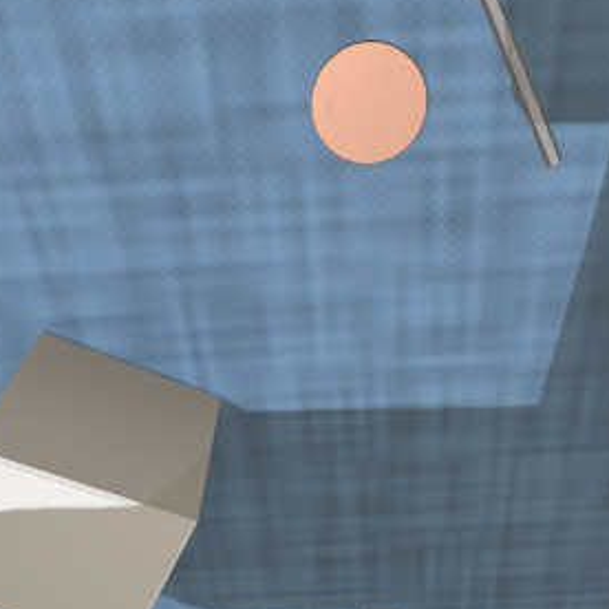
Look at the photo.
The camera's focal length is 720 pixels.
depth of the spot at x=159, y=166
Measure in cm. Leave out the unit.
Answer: 14.6
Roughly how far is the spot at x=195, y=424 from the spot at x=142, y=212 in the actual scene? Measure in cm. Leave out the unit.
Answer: 4.6
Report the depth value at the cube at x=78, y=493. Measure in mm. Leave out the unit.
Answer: 129
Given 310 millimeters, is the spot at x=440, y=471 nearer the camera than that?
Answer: Yes.
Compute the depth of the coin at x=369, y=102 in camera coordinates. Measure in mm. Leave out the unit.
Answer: 138
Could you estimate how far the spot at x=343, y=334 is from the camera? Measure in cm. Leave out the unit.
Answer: 16.3
